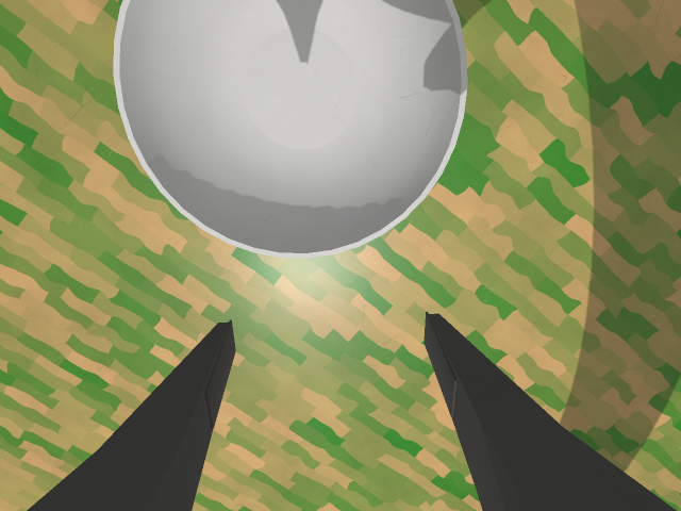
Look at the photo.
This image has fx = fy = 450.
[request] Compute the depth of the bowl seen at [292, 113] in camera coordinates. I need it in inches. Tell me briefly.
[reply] The range from the camera to the bowl seen at [292, 113] is 11.1 in.
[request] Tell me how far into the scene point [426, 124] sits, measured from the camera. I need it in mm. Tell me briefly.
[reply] From the lens, point [426, 124] is about 256 mm away.
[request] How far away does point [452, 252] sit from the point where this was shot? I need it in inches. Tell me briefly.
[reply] The depth of point [452, 252] is 12.7 in.
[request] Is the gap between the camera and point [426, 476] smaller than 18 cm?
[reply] no
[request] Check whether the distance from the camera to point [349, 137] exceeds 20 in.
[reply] no
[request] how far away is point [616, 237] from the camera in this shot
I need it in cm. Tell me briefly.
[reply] Point [616, 237] is at a depth of 31.7 cm.
